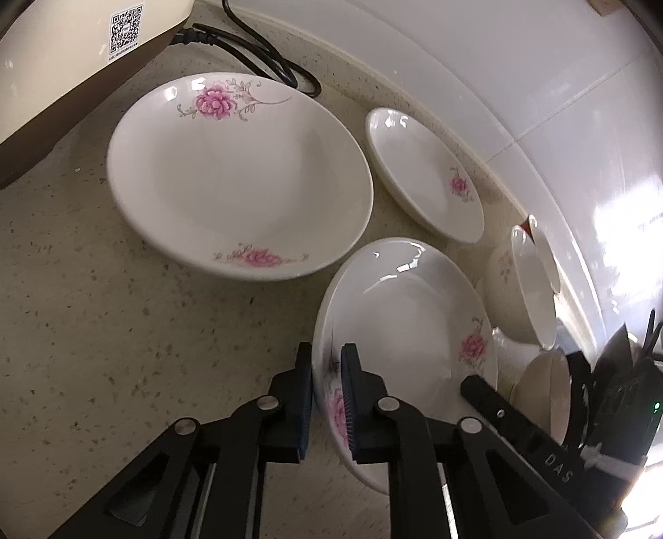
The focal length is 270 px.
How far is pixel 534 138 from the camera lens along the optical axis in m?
0.247

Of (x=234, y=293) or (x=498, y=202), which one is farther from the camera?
(x=498, y=202)

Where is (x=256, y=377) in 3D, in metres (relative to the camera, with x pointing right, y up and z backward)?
(-0.032, -0.047, -0.108)

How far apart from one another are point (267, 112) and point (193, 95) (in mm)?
51

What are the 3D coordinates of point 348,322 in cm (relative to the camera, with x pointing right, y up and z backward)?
(0.9, -2.8, -14.2)

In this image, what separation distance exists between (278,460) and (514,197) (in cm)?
43.3

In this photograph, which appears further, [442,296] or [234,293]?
[442,296]

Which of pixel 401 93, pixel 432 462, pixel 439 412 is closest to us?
pixel 432 462

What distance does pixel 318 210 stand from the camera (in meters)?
0.146

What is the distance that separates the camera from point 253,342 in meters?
0.114

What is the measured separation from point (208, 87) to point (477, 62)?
265mm

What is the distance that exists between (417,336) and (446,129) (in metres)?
0.248

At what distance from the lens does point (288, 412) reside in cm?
7.4

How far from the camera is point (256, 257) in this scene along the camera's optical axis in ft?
0.360

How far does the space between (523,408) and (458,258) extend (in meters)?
0.159

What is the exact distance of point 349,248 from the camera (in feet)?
0.406

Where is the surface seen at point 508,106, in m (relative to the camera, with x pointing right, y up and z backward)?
(0.209, 0.193, -0.227)

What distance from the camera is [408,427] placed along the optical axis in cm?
6.4

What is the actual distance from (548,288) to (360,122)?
0.256 m

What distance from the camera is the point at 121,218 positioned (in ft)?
0.323

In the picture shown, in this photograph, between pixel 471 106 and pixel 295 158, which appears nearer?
pixel 295 158

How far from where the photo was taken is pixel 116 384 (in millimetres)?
75

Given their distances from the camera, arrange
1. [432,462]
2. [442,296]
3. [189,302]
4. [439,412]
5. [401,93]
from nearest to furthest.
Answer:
[432,462], [189,302], [439,412], [442,296], [401,93]
